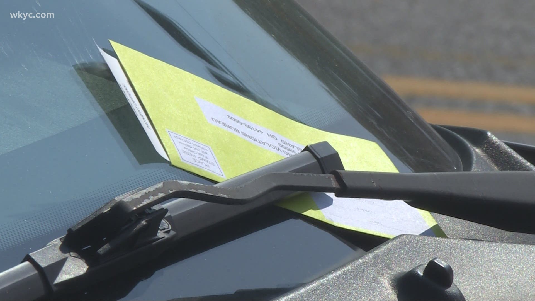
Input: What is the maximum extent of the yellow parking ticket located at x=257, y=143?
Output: approximately 17.0 cm
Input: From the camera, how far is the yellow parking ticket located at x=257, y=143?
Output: approximately 46.3 cm
